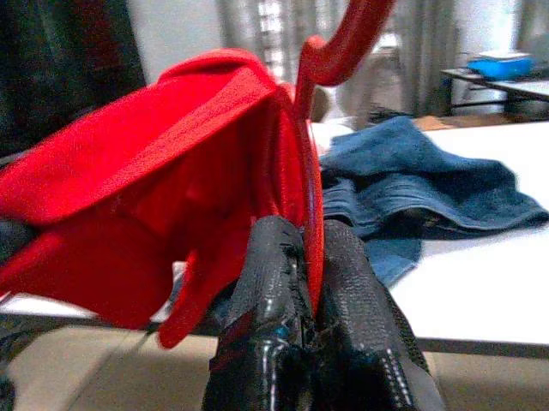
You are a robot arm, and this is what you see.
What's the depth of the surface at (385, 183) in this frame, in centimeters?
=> Maybe 38.2 cm.
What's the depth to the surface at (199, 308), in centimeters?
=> The surface at (199, 308) sits about 26.1 cm away.
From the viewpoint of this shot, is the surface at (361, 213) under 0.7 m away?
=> yes
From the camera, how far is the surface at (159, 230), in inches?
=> The camera is 9.1 in from the surface at (159, 230).
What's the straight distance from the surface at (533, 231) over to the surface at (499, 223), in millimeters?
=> It comes to 40 mm.
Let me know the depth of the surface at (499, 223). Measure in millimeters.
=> The surface at (499, 223) sits about 375 mm away.
